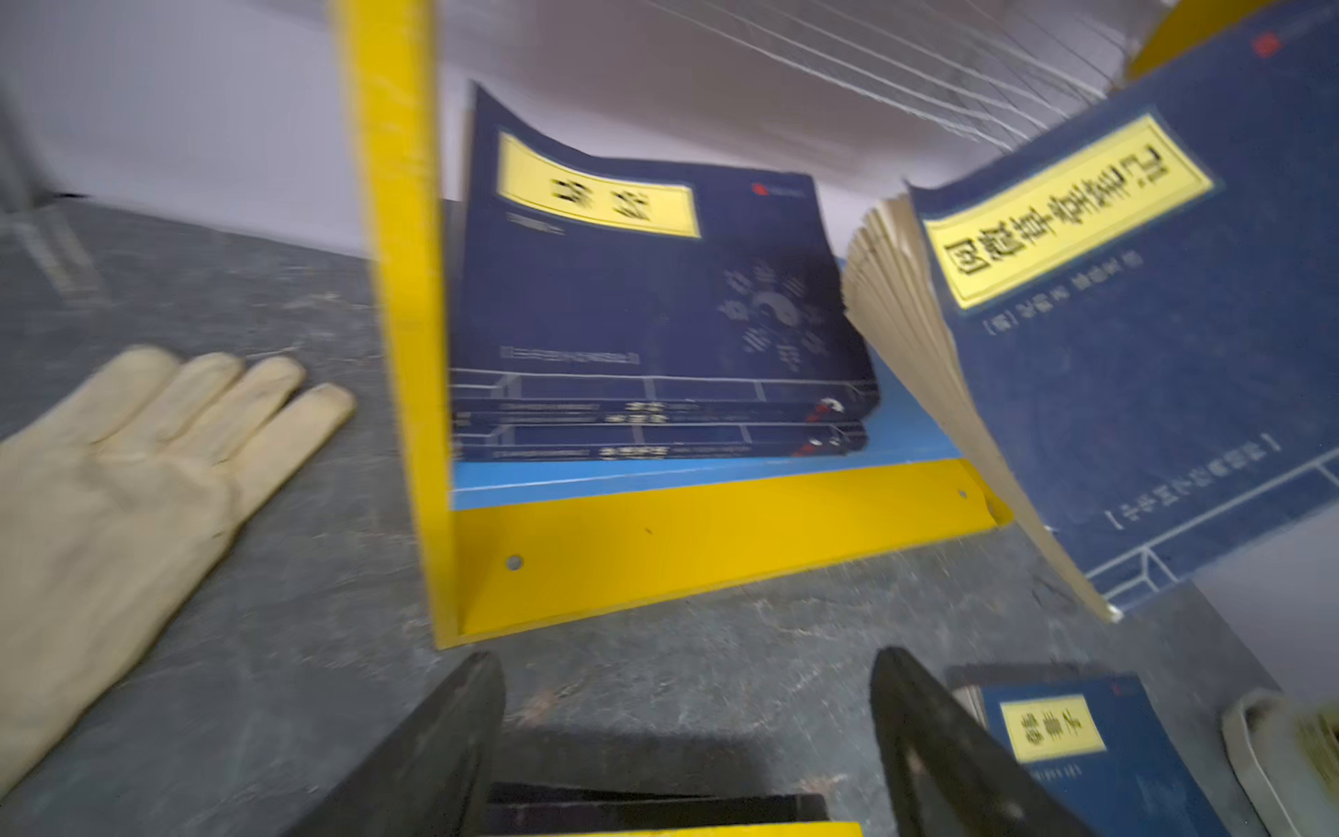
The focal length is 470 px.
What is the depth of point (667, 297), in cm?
20.7
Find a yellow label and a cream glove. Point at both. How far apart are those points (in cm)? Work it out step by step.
Yellow label: pixel (1123, 181), depth ≈ 15.8 cm
Cream glove: pixel (137, 475), depth ≈ 26.4 cm
Gap across the image ≈ 46.6 cm
Depth gap = 26.4 − 15.8 = 10.6 cm
Total distance = √(gap across the image² + depth gap²) = √(46.6² + 10.6²) = 47.8 cm
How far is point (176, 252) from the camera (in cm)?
38.5
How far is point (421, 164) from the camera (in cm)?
9.4
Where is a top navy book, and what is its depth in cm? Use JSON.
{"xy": [644, 280], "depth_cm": 20.7}
